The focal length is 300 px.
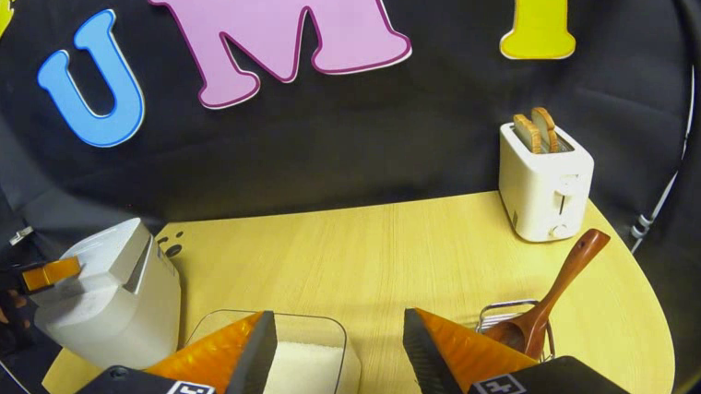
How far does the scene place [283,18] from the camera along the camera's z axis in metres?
0.347

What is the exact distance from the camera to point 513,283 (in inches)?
15.42

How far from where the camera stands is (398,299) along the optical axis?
433 millimetres

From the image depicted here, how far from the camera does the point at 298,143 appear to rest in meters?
0.529

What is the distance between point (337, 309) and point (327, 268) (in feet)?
0.348

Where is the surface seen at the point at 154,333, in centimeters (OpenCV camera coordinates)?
(-27.7, 22.9, 31.5)

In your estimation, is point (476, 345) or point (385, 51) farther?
point (385, 51)

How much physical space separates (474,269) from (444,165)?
0.242 metres

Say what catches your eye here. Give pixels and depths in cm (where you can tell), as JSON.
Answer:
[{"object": "wooden spoon", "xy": [555, 293], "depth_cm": 22.5}, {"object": "white toaster", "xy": [545, 184], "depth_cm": 37.9}, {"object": "cooker", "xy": [112, 298], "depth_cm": 26.0}, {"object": "wire chopstick holder", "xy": [508, 308]}, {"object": "yellow table", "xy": [362, 256], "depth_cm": 54.0}]

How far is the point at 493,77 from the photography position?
0.424 meters

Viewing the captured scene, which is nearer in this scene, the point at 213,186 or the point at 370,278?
the point at 370,278

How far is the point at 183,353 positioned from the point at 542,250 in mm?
524

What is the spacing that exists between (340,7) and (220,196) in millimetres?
519

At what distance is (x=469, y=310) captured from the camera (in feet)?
1.238

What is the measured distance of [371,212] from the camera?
0.655 m

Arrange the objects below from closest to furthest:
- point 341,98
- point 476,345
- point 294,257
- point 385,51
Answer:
point 476,345 → point 385,51 → point 341,98 → point 294,257

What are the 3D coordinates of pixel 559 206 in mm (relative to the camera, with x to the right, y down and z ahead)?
(334, 18, 385)

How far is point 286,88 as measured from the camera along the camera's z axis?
439 mm
